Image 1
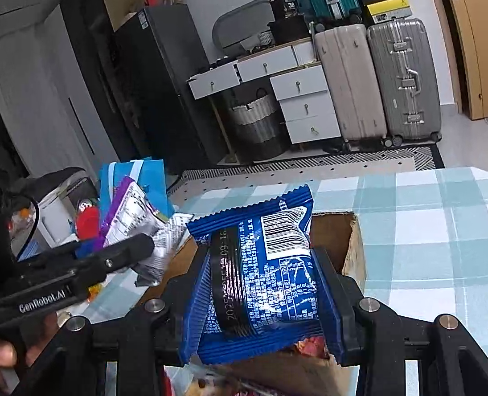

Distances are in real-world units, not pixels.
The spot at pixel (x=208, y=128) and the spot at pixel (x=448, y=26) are 7.3 ft apart.
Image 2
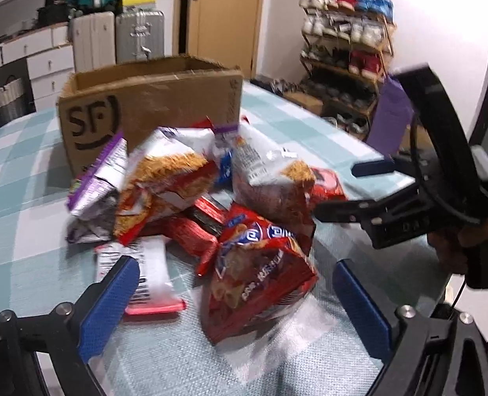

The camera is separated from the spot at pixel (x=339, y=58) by 6.4 ft.
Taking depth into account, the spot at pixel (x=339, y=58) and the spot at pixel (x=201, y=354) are 8.2 ft apart.
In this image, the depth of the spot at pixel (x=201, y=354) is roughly 0.6 ft.
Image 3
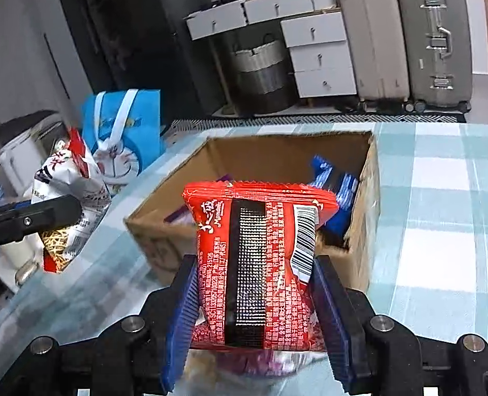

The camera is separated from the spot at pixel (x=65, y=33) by 8.6 ft.
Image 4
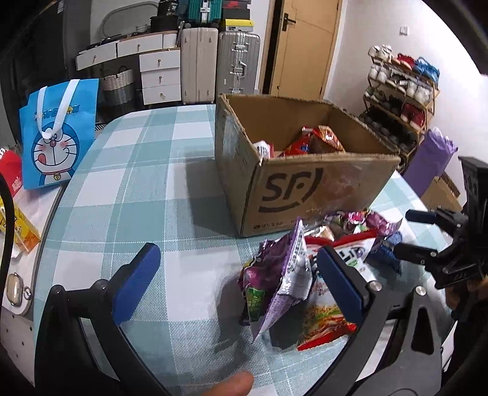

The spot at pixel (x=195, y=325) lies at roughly 0.6 ft from the camera.
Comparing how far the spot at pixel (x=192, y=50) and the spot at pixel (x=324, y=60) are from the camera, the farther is the spot at pixel (x=324, y=60).
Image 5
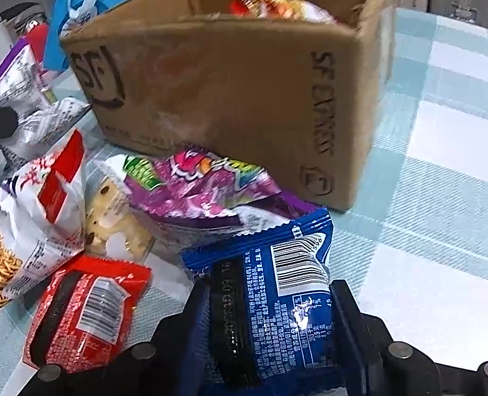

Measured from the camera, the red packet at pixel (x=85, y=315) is 0.5 ft away.
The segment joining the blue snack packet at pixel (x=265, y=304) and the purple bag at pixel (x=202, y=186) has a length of 0.2 ft.
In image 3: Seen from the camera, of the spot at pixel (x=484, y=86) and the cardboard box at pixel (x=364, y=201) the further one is the spot at pixel (x=484, y=86).
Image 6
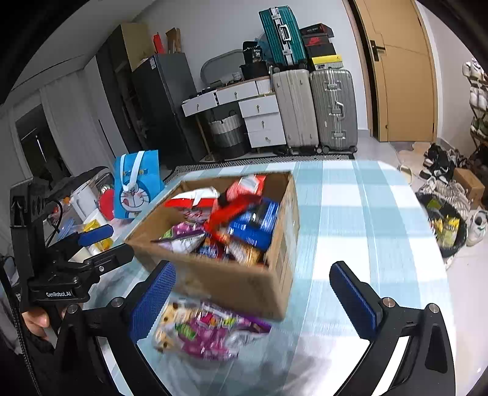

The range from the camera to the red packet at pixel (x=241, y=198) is 0.7 ft.
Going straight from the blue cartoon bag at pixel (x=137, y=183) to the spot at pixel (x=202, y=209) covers 1.7 ft.
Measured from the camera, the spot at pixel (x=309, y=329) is 0.6 ft away.
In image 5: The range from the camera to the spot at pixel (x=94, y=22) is 0.7 ft.
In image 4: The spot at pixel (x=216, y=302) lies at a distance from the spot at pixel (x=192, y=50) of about 7.7 ft.
